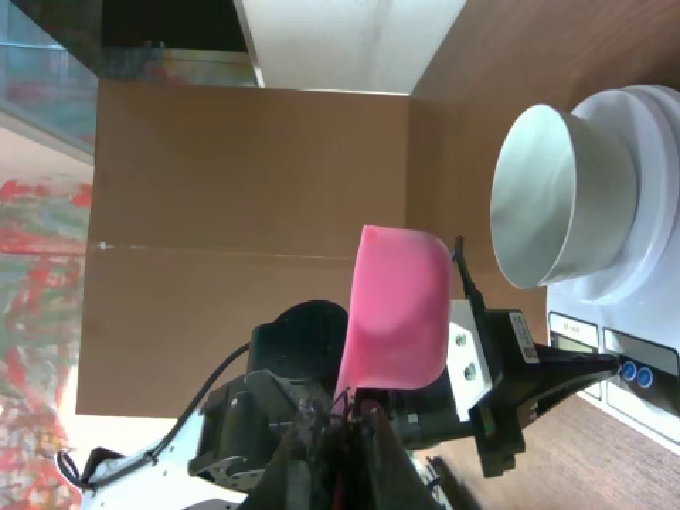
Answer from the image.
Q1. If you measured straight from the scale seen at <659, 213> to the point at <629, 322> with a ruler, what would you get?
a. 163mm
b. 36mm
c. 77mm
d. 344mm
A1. c. 77mm

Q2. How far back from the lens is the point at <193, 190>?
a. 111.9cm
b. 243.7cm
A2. a. 111.9cm

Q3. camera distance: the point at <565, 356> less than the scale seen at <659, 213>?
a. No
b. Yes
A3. a. No

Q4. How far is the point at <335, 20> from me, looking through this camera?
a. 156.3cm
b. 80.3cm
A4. b. 80.3cm

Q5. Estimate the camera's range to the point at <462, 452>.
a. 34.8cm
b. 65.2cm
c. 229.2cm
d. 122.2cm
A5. b. 65.2cm

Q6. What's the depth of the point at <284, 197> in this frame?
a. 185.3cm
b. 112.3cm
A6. b. 112.3cm

